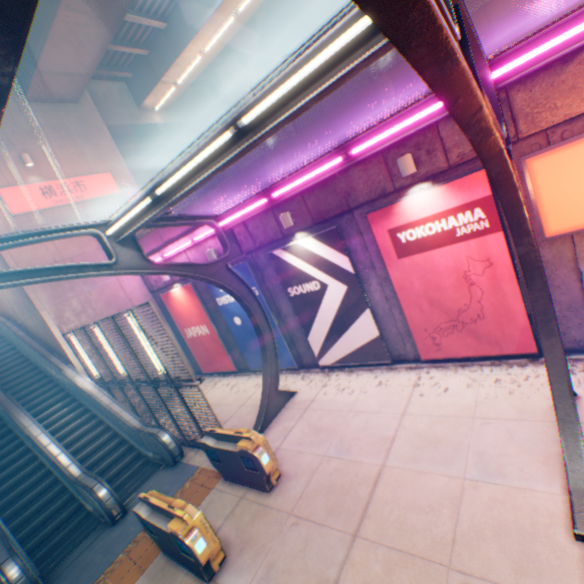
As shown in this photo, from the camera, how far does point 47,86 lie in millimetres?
12801

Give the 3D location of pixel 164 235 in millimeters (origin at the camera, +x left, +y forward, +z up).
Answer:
(5195, 13113, 2295)

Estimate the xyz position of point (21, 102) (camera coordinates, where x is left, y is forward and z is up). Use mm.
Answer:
(10964, 13046, 7680)

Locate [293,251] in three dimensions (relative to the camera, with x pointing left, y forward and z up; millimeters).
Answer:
(-34, 9760, 1220)

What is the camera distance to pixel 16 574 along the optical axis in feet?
22.2

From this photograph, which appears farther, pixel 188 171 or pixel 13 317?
pixel 13 317

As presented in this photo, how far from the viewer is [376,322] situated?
30.4 feet

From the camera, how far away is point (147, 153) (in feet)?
65.0

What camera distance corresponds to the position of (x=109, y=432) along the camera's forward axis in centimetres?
1128

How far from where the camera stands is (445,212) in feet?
23.2

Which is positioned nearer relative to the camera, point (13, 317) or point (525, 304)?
point (525, 304)

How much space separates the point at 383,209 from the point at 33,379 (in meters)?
14.8

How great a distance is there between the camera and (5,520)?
8.93 metres

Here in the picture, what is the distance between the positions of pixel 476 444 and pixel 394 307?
3.79 m

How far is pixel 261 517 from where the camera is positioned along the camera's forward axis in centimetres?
661

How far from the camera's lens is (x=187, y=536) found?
5447 millimetres

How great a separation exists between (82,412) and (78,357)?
84.7 inches

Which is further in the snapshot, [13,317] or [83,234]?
[13,317]

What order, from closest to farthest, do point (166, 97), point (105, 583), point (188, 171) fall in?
1. point (188, 171)
2. point (105, 583)
3. point (166, 97)

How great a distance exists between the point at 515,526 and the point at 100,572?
8.36 m

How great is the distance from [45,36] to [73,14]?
1.43m

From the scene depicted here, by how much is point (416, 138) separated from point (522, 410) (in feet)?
19.6

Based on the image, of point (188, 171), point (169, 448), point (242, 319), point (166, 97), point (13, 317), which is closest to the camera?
point (188, 171)
